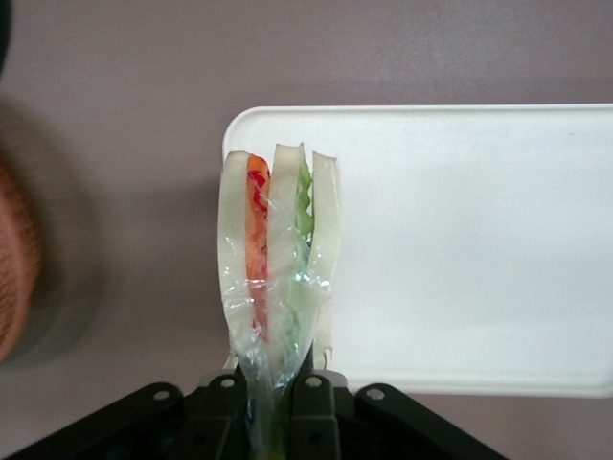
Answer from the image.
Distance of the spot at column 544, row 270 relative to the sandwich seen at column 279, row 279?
~30.4cm

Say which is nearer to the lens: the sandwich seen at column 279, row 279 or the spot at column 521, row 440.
The sandwich seen at column 279, row 279

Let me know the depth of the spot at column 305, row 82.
~30.1cm

